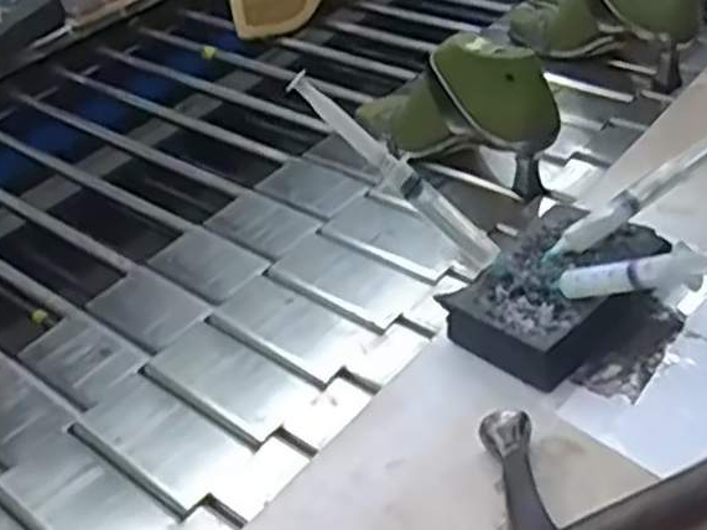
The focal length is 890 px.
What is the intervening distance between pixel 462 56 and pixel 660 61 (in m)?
0.255

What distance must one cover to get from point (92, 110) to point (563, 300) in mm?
678

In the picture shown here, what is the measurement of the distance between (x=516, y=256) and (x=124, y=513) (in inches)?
11.43

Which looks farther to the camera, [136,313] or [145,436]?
[136,313]

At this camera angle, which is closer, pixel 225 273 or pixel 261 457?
pixel 261 457

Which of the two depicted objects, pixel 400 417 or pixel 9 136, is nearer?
pixel 400 417

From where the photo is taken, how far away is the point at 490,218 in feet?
2.523

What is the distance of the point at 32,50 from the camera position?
1.077 m

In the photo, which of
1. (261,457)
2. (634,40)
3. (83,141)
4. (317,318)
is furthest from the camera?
(83,141)

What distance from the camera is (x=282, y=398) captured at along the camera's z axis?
607 millimetres

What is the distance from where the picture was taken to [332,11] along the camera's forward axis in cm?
114.1

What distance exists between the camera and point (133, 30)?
3.815ft

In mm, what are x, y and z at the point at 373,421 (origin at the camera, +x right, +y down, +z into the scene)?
(12, 92, 521)

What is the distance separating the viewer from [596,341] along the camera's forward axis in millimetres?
530

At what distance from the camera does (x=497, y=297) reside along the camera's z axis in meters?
0.529

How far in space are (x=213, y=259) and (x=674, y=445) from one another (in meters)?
0.407

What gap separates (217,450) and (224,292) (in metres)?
0.159

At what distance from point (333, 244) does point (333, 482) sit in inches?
11.35

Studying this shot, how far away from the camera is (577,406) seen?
19.62 inches

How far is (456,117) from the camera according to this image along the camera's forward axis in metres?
0.740

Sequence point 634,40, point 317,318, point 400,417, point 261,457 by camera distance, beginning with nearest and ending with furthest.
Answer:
point 400,417 → point 261,457 → point 317,318 → point 634,40

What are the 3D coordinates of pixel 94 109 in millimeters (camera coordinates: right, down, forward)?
(-293, -176, 1018)

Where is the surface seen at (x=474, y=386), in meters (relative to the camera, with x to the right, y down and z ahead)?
(0.071, 0.072, 0.521)
